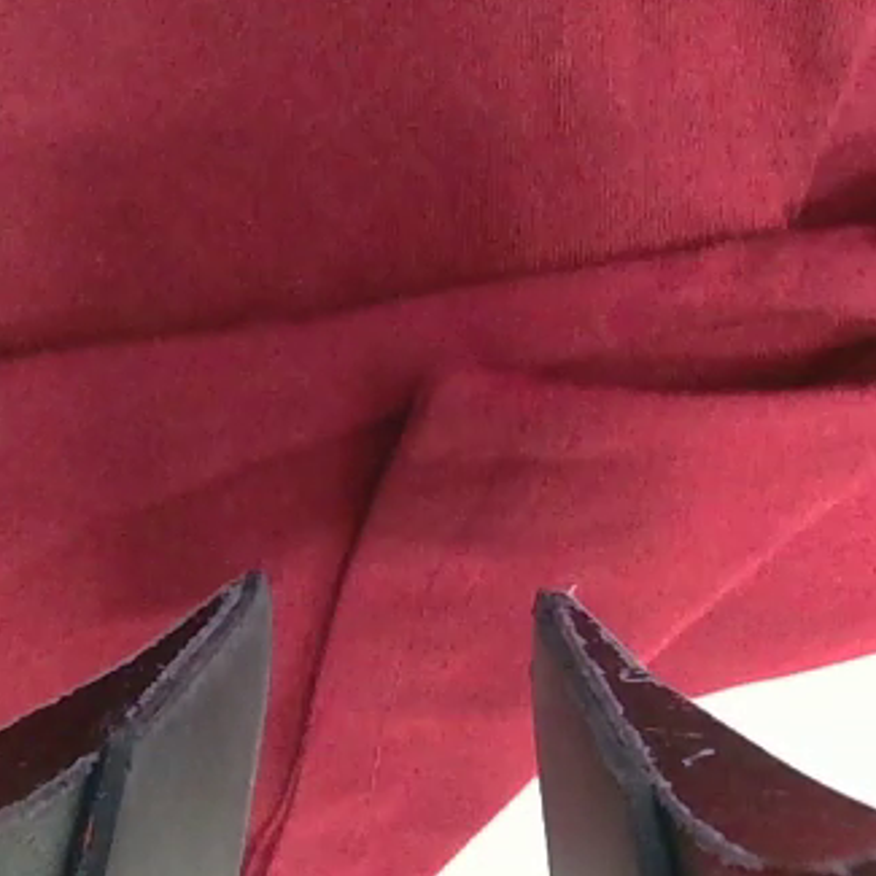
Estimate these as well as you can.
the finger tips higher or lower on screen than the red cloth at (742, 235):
lower
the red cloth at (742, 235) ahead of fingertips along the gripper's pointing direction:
5.3 centimeters
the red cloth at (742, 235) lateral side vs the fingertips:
right
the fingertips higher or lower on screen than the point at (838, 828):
higher
